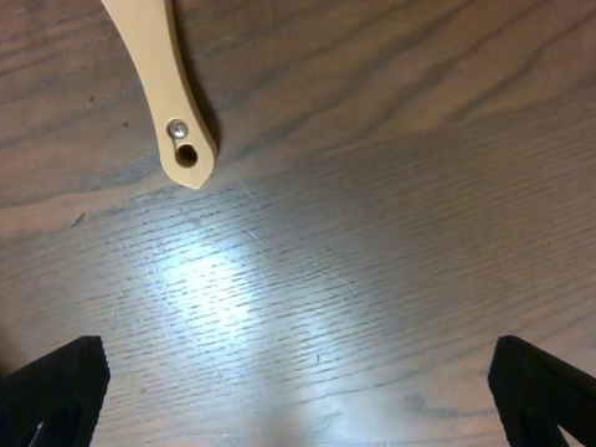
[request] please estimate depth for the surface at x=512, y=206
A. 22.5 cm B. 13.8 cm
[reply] A
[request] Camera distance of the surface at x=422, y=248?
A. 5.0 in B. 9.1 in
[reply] B
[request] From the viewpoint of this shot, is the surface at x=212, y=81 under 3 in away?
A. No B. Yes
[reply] A
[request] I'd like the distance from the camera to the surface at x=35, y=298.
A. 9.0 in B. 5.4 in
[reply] A
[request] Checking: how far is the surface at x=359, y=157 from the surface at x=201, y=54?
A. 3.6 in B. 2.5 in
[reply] A
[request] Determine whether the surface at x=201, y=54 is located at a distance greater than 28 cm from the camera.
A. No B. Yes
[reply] A
